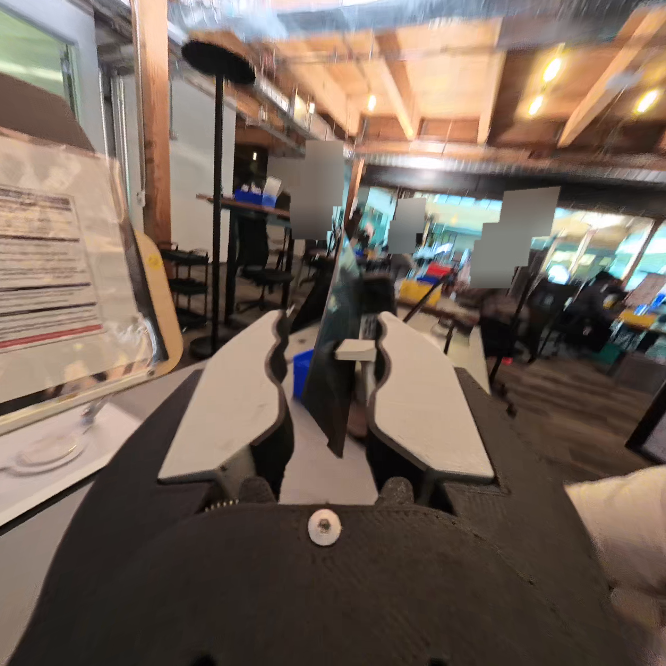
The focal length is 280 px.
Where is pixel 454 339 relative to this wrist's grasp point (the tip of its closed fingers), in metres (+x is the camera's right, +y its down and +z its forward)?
(0.649, 0.045, 1.350)

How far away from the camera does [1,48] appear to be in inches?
116.06

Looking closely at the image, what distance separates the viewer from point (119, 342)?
404mm

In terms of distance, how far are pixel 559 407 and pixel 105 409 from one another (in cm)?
312.2

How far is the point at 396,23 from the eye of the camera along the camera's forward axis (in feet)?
6.627

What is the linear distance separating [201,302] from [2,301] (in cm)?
342.5

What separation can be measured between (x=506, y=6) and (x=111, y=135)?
14.597ft

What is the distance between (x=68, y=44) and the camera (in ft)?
9.025

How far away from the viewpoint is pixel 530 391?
103.76 inches

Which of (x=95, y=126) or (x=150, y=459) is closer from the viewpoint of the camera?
(x=150, y=459)

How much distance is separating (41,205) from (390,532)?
0.492m

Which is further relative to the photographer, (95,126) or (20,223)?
(95,126)

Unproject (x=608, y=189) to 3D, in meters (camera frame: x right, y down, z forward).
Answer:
(4.756, -2.472, 4.816)

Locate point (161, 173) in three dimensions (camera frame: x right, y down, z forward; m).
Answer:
(-1.568, -1.460, 2.554)

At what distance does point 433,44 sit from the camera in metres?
3.430

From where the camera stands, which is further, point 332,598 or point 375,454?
point 375,454

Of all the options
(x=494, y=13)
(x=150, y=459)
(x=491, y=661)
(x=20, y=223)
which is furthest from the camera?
(x=494, y=13)

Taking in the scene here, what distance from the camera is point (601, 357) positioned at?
4045mm

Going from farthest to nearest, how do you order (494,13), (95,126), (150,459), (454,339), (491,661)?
(95,126)
(494,13)
(454,339)
(150,459)
(491,661)

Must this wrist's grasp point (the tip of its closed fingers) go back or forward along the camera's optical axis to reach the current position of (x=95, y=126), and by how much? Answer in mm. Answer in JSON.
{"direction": "forward", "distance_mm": 2929}

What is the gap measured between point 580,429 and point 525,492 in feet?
9.479

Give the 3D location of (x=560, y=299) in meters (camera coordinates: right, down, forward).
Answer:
(1.551, -0.228, 1.906)

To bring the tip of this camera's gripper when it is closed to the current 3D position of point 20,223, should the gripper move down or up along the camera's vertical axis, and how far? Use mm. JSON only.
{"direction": "up", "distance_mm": 115}

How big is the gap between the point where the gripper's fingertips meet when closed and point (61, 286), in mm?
400

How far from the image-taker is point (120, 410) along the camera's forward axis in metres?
0.534

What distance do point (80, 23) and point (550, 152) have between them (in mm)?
6515

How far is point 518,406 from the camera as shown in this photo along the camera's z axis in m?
2.331
